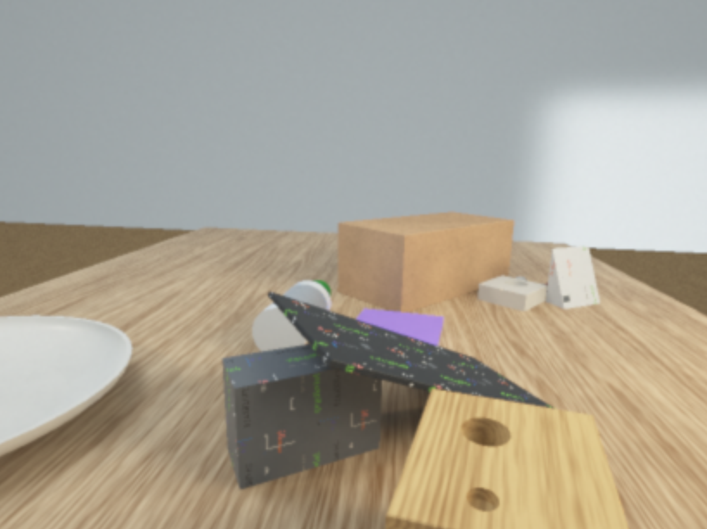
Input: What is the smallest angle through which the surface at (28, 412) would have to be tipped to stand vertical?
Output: 90°
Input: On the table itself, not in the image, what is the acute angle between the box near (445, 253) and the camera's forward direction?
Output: 48°
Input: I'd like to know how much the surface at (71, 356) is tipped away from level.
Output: 21°
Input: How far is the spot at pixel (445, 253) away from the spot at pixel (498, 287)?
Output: 9 cm
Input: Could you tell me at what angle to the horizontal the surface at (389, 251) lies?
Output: 90°
